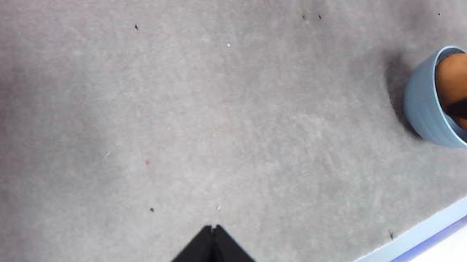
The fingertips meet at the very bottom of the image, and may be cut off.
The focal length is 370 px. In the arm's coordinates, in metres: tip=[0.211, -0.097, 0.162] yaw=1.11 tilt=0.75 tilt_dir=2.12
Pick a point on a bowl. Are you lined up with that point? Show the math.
Bowl: at (429, 106)
Where the gripper would land if lowered vertically: (113, 257)
Offset right in the picture ≈ 0.318 m
Offset up in the picture ≈ 0.158 m
Picture right, in the arm's axes = (cos(yaw), sin(yaw)) = (cos(1.11), sin(1.11)) = (0.445, 0.896)
Picture up, in the arm's axes = (-sin(yaw), cos(yaw)) = (-0.896, 0.445)
Move = offset right * picture right + offset up * picture up = 0.318 * (0.445, 0.896) + 0.158 * (-0.896, 0.445) = (0.000, 0.355) m
Target = tip + move = (0.211, -0.097) + (0.000, 0.355) = (0.211, 0.258) m
Distance to move = sqrt(0.000^2 + 0.355^2) = 0.355 m
Lined up (within 0.02 m)? 0.355 >= 0.02, so no
